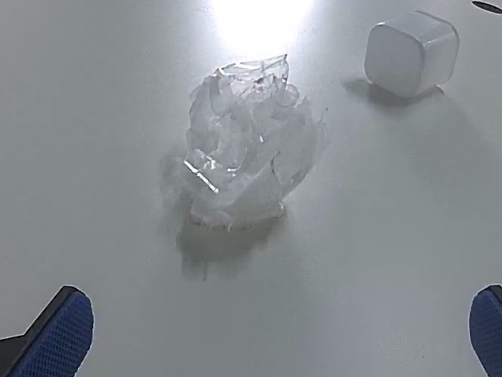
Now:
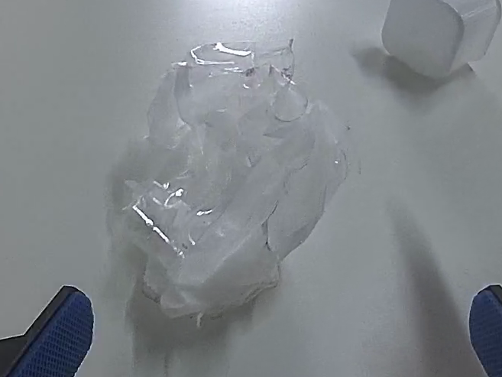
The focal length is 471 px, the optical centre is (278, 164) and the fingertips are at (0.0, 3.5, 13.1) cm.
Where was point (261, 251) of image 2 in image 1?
[271, 189]
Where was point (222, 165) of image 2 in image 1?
[242, 142]
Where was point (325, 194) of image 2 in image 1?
[314, 158]
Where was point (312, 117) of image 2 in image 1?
[303, 105]
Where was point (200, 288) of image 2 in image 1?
[229, 213]
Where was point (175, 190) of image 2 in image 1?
[210, 160]
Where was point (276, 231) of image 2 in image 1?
[280, 177]
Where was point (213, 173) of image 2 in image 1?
[236, 147]
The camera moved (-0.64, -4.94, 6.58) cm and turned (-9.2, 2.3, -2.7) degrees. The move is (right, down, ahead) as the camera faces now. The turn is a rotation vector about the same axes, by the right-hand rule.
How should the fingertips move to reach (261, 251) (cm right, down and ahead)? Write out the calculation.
Match in image 1: (271, 189)
Lens distortion: small
Without the rotation = (271, 189) rotated by (9.2, -2.3, 2.7) degrees = (253, 112)
Shift in y = 112 - 251 = -139 px
Pixels from centre = 112 - 164 = -52 px
Depth = (focal length * move down - pixels from centre * move ahead) / shift = (471 * (-4.94) - (-52) * 6.58) / (-139) = (-2326.74 - (-342.16)) / (-139) = -1984.58 / (-139) = 14.3 cm
Right of the camera = (x - centre x) * depth / focal length = (261 - 278) * 14.3 / 471 = -0.5 cm
Down from the camera = (y - centre y) * depth / focal length = (251 - 164) * 14.3 / 471 = 2.6 cm
From the fingertips = (right, down, depth) - fingertips = (-0.5, 2.6, 14.3) - (0.0, 3.5, 13.1) = (-0.5, -0.9, 1.2) cm
Is that point where the fingertips would close? maybe
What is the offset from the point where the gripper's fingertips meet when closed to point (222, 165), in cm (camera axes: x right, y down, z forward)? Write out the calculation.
Match in image 1: (242, 142)
Lens distortion: small
Without the rotation = (242, 142) rotated by (9.2, -2.3, 2.7) degrees = (225, 63)
Shift in y = 63 - 165 = -102 px
Pixels from centre = 63 - 164 = -101 px
Depth = (focal length * move down - pixels from centre * move ahead) / shift = (471 * (-4.94) - (-101) * 6.58) / (-102) = (-2326.74 - (-664.58)) / (-102) = -1662.16 / (-102) = 16.3 cm
Right of the camera = (x - centre x) * depth / focal length = (222 - 278) * 16.3 / 471 = -1.9 cm
Down from the camera = (y - centre y) * depth / focal length = (165 - 164) * 16.3 / 471 = 0.0 cm
From the fingertips = (right, down, depth) - fingertips = (-1.9, 0.0, 16.3) - (0.0, 3.5, 13.1) = (-1.9, -3.5, 3.2) cm
Is that point where the fingertips would close? no
